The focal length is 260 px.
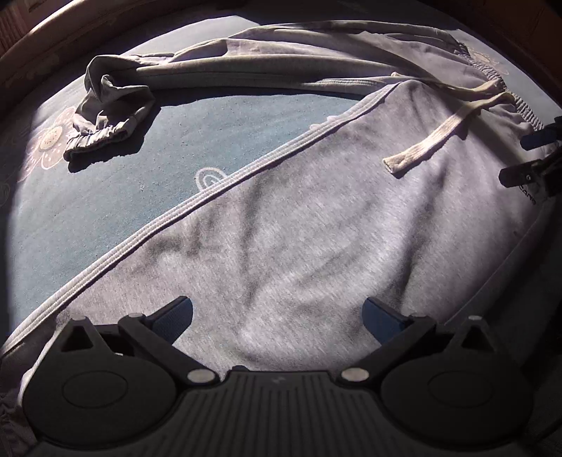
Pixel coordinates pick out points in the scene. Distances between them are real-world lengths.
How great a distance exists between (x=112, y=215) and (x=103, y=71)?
0.23 meters

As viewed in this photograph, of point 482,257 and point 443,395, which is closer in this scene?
point 443,395

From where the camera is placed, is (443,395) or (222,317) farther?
(222,317)

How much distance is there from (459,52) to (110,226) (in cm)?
61.5

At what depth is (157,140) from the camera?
0.23 m

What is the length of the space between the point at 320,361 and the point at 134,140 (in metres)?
0.26

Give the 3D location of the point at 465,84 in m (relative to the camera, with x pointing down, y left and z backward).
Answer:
(-0.229, -0.282, -0.270)

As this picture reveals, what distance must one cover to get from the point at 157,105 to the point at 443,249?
324mm

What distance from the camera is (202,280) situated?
16.5cm

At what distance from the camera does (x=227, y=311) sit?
0.514ft

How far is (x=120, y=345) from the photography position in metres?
0.08

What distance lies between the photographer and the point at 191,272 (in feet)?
0.55

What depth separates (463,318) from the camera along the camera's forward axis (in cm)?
14.8

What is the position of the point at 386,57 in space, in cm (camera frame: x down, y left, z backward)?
(-25.6, -15.3, -28.8)

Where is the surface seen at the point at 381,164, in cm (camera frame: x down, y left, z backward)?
(-6.0, -8.6, -20.4)

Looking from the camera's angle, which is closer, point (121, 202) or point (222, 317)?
point (222, 317)

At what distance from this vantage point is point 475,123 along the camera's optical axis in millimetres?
231

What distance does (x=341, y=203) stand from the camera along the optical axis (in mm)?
188

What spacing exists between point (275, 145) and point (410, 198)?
0.12m

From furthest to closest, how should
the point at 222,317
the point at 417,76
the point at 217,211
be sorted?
the point at 417,76 > the point at 217,211 > the point at 222,317

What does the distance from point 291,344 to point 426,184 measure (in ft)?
0.54

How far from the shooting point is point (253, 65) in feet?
0.85

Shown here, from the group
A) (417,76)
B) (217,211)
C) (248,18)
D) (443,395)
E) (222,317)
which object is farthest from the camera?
(248,18)
